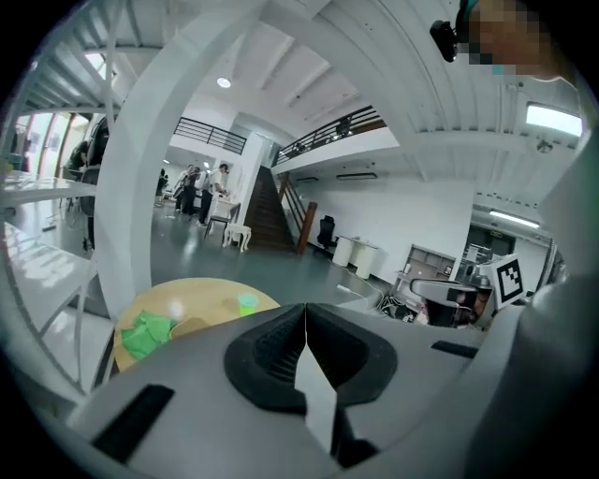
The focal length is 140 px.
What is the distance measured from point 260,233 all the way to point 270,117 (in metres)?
5.80

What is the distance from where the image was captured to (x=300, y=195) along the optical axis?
596.8 cm

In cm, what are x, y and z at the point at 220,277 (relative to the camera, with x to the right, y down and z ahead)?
(-88.5, 45.1, 140.2)

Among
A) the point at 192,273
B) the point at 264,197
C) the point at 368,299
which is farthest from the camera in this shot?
the point at 264,197

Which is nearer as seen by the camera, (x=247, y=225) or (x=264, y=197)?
(x=247, y=225)

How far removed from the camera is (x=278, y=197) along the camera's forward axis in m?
4.63

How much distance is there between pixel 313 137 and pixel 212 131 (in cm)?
381.8

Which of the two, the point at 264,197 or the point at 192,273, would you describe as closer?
the point at 192,273

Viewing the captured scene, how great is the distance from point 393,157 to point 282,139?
5821 millimetres

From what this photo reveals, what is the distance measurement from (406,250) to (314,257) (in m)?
2.10

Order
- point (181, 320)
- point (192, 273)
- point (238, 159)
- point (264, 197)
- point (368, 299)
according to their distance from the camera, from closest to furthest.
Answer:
point (181, 320) → point (192, 273) → point (368, 299) → point (264, 197) → point (238, 159)

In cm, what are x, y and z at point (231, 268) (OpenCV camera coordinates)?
(-88.7, 40.5, 168.3)

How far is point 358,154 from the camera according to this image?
241.7 centimetres

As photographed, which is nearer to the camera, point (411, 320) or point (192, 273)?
point (192, 273)

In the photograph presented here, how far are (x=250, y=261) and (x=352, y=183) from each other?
3.56m

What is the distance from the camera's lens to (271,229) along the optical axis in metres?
3.41

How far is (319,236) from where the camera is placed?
13.450 feet

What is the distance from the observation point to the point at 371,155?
2295 mm

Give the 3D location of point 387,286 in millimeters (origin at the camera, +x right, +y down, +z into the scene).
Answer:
(1795, 1050, 2594)

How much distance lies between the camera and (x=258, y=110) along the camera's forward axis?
4.88 meters

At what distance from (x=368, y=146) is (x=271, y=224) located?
273.9 cm

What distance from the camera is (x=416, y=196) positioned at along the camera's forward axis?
2508mm

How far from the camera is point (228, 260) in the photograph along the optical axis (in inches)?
72.67
